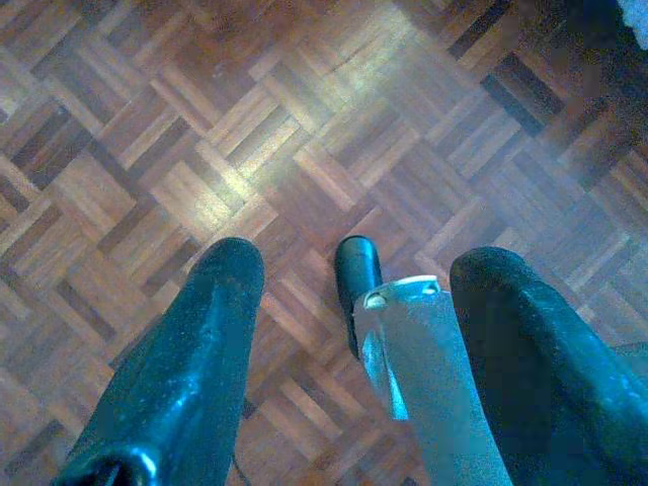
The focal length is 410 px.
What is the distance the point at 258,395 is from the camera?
68.0 cm

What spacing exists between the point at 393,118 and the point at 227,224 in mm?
321

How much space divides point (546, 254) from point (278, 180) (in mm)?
458

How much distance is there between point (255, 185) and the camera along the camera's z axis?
0.67 meters

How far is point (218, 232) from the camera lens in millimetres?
671

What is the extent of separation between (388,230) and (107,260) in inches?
18.30

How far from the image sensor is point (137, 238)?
0.67 meters

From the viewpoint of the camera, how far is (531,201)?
2.182 ft

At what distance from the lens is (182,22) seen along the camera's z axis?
2.151 feet

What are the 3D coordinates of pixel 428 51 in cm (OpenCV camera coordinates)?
(17.2, -31.3, 65.3)

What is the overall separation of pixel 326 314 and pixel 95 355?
390 millimetres

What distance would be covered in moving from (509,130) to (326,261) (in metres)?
0.37

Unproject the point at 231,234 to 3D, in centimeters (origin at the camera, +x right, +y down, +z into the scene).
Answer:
(-15.1, -1.6, 67.2)

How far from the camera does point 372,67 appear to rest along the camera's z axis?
0.66 m

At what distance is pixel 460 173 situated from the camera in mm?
663

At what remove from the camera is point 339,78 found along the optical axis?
0.66 metres

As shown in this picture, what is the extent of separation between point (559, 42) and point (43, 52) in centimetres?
84.6

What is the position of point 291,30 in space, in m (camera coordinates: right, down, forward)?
(-0.051, -0.343, 0.650)
